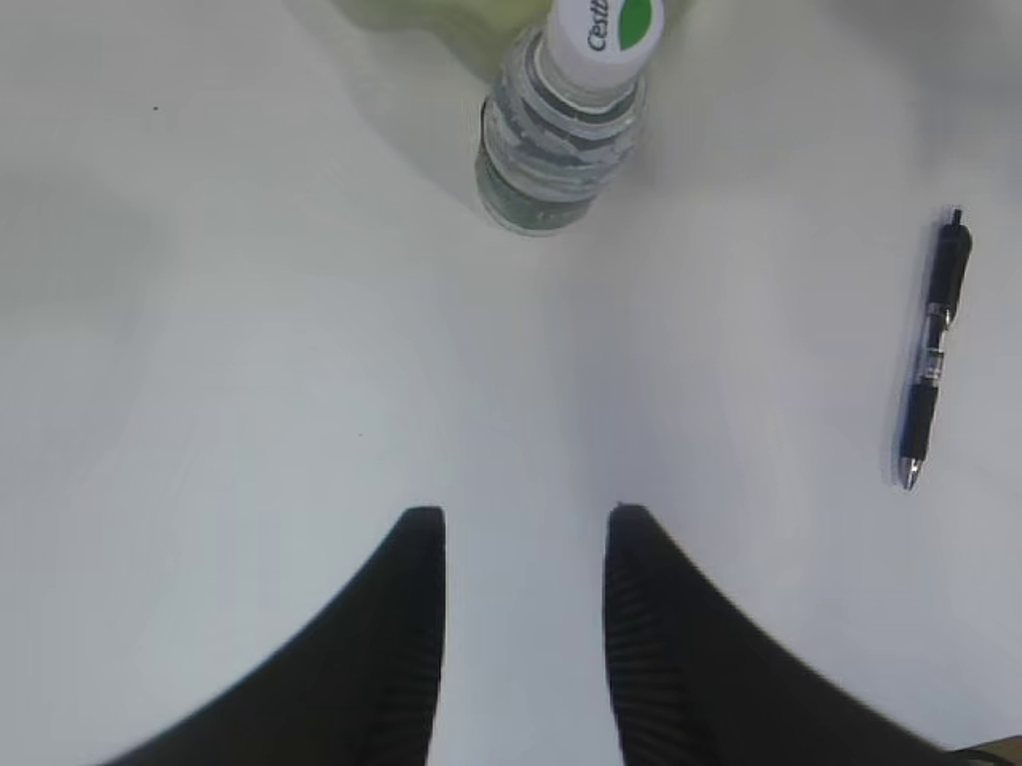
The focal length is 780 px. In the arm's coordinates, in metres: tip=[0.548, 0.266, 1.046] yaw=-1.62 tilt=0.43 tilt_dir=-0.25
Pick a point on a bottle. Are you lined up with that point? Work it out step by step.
Bottle: pixel (566, 102)
Where the gripper would land: (467, 457)
Offset right in the image ≈ 0.025 m
Offset up in the image ≈ 0.124 m
Image right, in the arm's axes = (cos(yaw), sin(yaw)) = (cos(-1.62), sin(-1.62)) = (-0.049, -0.999)
Image up, in the arm's axes = (-sin(yaw), cos(yaw)) = (0.999, -0.049)
Move = offset right · image right + offset up · image up = 0.025 · (-0.049, -0.999) + 0.124 · (0.999, -0.049) = (0.123, -0.031) m
New position = tip + move = (0.548, 0.266) + (0.123, -0.031) = (0.671, 0.235) m
Distance to move = √(0.123² + (-0.031)²) = 0.127 m
Lined up (within 0.02 m)? 0.127 ≥ 0.02, so no
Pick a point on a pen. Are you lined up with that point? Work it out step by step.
Pen: pixel (952, 240)
Where the gripper would land: (467, 457)
Offset right in the image ≈ 0.250 m
Offset up in the image ≈ 0.114 m
Image right, in the arm's axes = (cos(yaw), sin(yaw)) = (cos(-1.62), sin(-1.62)) = (-0.049, -0.999)
Image up, in the arm's axes = (-sin(yaw), cos(yaw)) = (0.999, -0.049)
Move = offset right · image right + offset up · image up = 0.250 · (-0.049, -0.999) + 0.114 · (0.999, -0.049) = (0.102, -0.255) m
New position = tip + move = (0.548, 0.266) + (0.102, -0.255) = (0.650, 0.011) m
Distance to move = √(0.102² + (-0.255)²) = 0.275 m
Lined up (within 0.02 m)? 0.275 ≥ 0.02, so no
